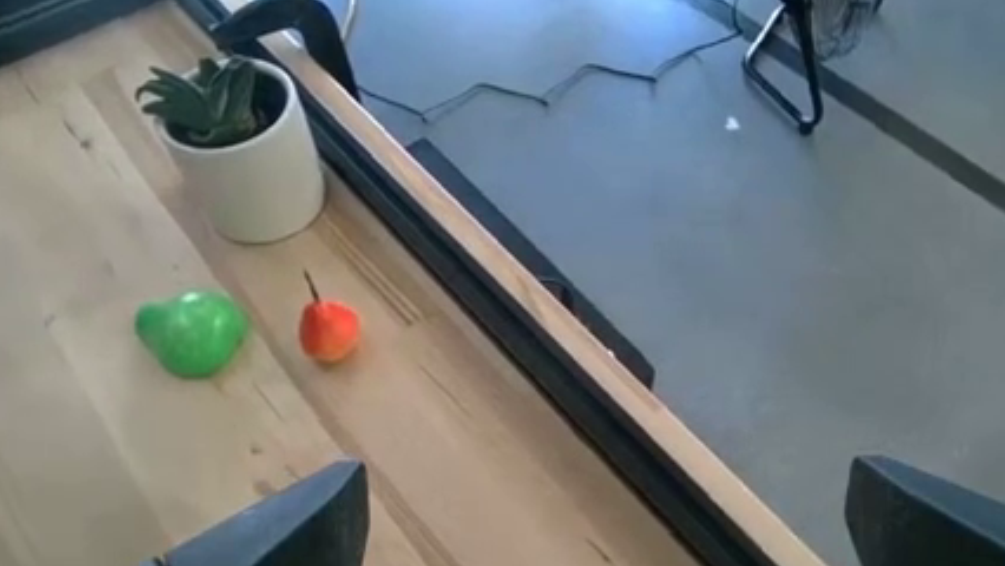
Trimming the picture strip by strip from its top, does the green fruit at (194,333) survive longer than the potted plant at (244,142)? Yes.
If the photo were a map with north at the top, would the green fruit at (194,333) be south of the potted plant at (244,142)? Yes.
